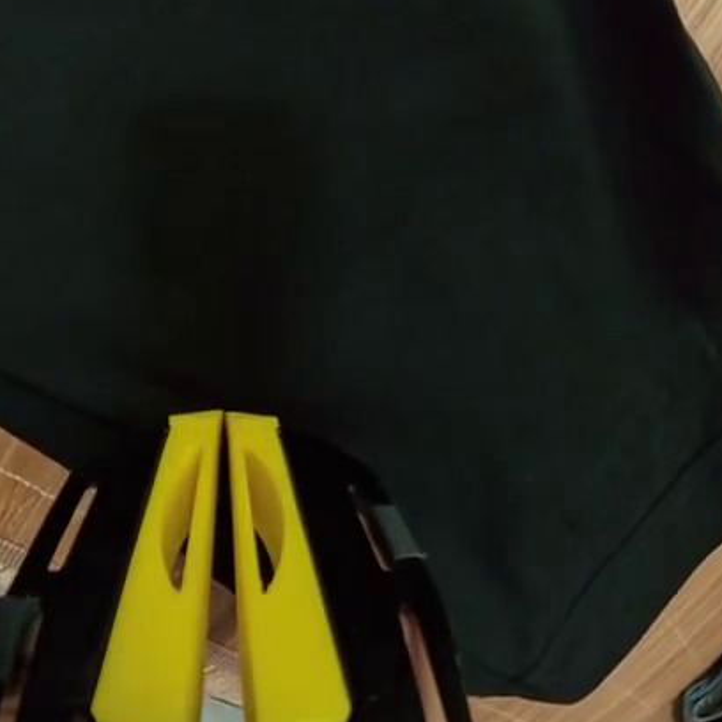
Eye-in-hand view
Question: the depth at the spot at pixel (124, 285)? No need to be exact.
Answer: about 17 cm

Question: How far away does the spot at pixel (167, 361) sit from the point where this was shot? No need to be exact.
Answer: about 18 cm

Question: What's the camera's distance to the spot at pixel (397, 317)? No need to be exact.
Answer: about 20 cm

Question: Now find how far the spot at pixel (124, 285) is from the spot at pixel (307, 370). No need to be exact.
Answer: about 8 cm

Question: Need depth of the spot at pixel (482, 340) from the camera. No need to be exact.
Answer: about 22 cm

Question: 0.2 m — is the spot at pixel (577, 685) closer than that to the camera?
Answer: no

